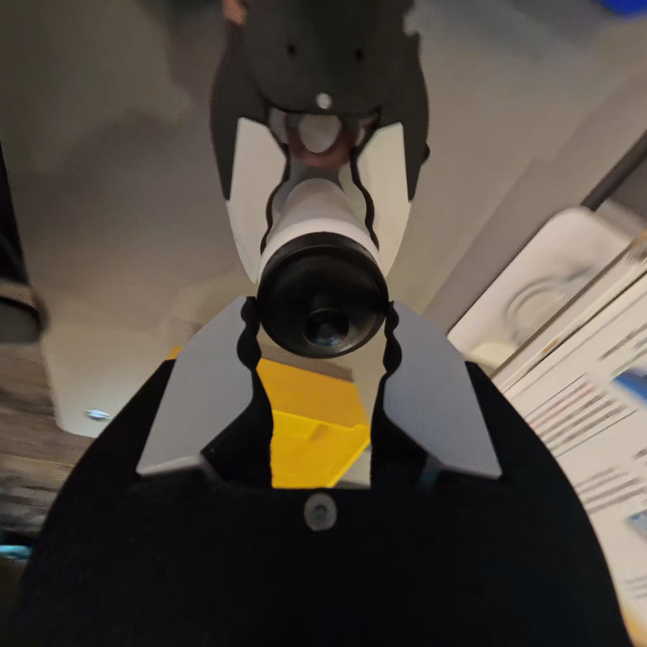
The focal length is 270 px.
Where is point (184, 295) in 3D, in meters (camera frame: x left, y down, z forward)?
(0.184, -0.038, 0.360)

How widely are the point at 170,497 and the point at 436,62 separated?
346mm

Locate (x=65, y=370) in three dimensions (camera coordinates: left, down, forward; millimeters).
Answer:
(408, 74, 429)

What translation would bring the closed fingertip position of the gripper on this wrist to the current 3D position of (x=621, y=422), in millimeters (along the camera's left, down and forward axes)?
(-249, 93, 84)

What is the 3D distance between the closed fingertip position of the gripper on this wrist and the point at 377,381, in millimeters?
356

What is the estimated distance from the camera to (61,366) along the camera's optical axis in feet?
1.389

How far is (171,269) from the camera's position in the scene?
0.339m

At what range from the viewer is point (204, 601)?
0.039m

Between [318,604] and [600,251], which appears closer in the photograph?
[318,604]

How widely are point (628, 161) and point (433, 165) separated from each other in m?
0.205

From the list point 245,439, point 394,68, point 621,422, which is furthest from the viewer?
point 621,422

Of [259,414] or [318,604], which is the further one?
[259,414]

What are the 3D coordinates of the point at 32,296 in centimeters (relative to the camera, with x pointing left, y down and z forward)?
(38.0, -3.5, 35.5)

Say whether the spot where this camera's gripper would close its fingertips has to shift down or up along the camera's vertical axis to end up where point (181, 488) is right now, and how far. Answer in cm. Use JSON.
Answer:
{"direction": "down", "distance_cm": 4.4}

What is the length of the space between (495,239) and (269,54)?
12.34 inches

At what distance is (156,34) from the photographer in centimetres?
22.3

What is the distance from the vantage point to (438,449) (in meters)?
0.063

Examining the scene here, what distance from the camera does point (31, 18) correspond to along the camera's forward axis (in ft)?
0.707

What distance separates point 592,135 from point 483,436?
1.234 feet

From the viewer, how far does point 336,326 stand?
0.126 meters

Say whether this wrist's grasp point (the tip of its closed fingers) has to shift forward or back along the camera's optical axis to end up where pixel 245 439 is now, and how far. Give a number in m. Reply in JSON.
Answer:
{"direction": "back", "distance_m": 0.076}

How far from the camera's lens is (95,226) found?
0.307m

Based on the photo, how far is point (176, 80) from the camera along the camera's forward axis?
23.9 cm

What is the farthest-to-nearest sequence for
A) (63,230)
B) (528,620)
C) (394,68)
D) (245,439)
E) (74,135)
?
(63,230), (74,135), (394,68), (245,439), (528,620)

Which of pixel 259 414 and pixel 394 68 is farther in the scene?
pixel 394 68

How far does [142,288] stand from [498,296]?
47.5 centimetres

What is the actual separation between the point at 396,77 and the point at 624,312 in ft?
0.830
